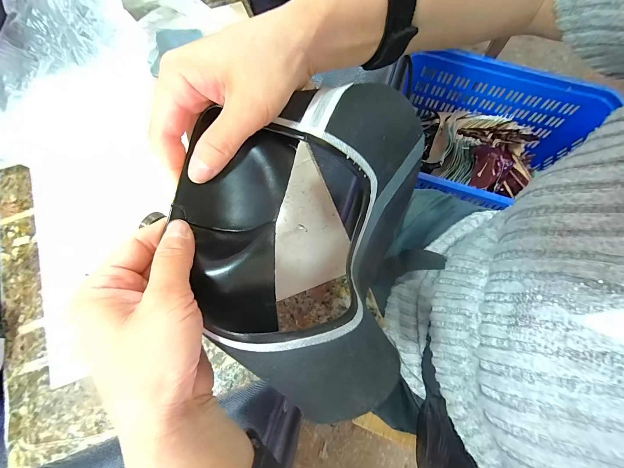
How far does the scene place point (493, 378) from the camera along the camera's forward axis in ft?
0.564

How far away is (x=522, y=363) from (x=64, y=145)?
0.445m

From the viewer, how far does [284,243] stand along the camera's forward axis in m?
0.288

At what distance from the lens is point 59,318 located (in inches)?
10.52

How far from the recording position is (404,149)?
0.663 feet

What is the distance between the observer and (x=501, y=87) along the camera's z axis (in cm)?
90.1

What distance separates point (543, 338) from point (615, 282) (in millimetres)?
43

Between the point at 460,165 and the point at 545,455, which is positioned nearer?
the point at 545,455

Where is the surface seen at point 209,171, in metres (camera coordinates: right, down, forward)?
(-0.065, -0.040, 0.184)

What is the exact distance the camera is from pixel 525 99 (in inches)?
35.87

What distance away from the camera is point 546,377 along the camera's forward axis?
0.148m

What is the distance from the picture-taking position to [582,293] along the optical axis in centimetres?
15.1

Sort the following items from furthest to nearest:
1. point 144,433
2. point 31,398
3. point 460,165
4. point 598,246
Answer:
point 460,165
point 31,398
point 598,246
point 144,433

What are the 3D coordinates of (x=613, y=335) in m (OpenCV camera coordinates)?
(0.144, 0.048, 0.139)

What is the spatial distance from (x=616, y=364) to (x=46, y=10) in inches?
20.58

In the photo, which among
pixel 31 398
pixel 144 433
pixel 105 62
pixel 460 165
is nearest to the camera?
pixel 144 433

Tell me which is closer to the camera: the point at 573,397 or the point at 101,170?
the point at 573,397

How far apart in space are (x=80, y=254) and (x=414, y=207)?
426mm

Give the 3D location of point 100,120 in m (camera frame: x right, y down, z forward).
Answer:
(-0.233, -0.125, 0.319)

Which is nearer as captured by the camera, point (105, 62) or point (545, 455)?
point (545, 455)

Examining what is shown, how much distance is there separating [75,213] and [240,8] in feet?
1.076

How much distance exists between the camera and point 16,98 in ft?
1.002

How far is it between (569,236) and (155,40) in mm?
457
